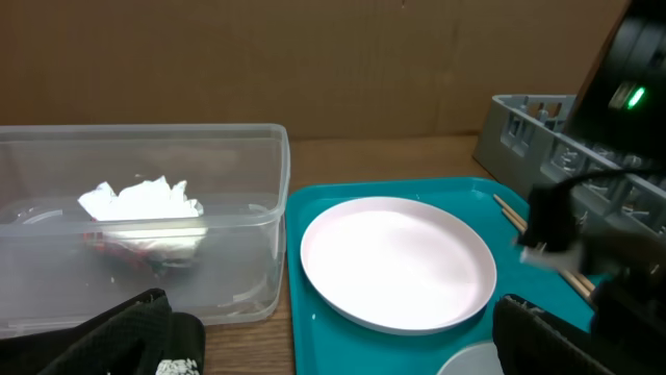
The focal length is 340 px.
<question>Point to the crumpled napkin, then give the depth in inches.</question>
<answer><141, 198>, 12.9 inches</answer>
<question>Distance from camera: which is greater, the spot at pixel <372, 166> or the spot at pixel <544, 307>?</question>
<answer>The spot at pixel <372, 166>.</answer>
